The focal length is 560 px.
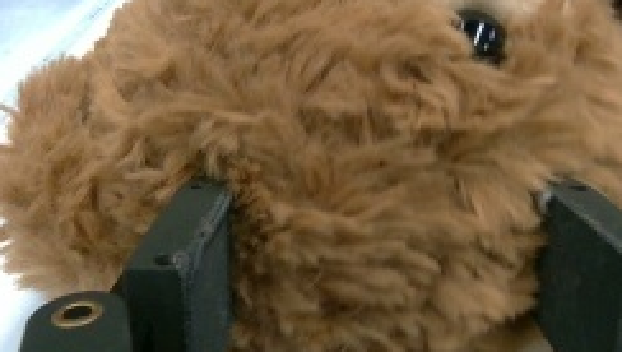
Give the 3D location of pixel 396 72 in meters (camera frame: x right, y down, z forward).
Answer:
(0.013, -0.016, 0.085)

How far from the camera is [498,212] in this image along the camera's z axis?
0.084m

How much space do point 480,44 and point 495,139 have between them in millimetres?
16

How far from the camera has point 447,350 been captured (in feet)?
0.280

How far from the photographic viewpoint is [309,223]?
84 millimetres

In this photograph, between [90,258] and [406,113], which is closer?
[406,113]

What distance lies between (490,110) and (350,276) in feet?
0.110

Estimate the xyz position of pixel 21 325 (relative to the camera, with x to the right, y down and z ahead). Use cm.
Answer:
(-9.2, 4.8, 18.0)

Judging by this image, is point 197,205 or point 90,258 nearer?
point 197,205

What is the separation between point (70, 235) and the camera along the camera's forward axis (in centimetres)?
10.3

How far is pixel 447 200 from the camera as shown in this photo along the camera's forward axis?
85mm

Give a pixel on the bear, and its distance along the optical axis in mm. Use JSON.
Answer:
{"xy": [353, 123], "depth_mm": 86}

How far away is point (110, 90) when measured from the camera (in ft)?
0.326

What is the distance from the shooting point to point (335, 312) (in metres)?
0.086

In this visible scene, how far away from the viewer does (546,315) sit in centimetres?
8.4

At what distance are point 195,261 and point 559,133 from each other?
61mm

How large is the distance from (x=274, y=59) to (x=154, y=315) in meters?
0.043
